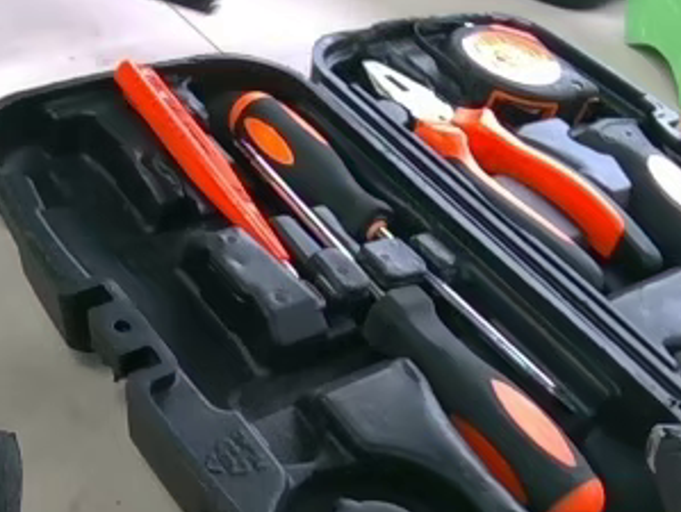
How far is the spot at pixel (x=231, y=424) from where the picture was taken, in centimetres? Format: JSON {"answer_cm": 23.5}
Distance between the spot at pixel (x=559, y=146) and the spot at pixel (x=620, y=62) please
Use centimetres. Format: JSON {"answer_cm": 14.7}
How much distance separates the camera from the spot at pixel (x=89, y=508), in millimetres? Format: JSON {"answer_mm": 226}
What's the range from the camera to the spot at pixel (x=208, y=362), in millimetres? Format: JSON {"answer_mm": 265}
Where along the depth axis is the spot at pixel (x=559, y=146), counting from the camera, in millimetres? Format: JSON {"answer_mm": 384}
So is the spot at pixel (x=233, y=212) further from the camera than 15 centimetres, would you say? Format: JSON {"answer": true}
